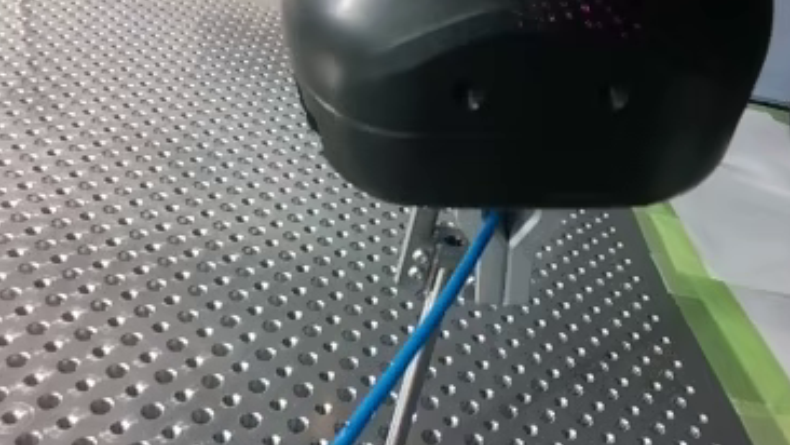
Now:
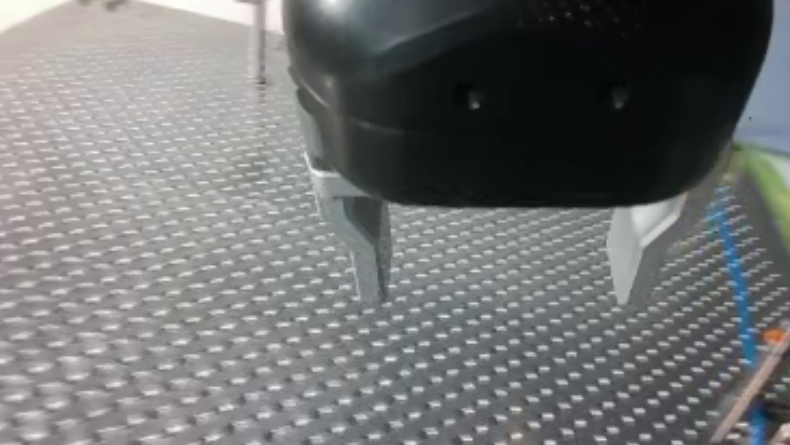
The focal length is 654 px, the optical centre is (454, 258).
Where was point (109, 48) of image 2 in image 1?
out of view
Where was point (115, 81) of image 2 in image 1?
out of view
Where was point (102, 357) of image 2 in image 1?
out of view
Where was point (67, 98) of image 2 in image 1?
out of view
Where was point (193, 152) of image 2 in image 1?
out of view
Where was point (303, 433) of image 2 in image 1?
out of view
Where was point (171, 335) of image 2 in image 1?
out of view
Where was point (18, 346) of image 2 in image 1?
out of view
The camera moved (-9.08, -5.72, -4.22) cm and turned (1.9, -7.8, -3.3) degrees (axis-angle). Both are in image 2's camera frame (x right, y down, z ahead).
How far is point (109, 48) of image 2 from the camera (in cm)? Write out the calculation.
Match in image 1: out of view, so can't triangulate
Depth by eye ≈ 67.9 cm
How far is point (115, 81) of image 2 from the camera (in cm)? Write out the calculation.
Match in image 1: out of view, so can't triangulate
Depth by eye ≈ 62.6 cm
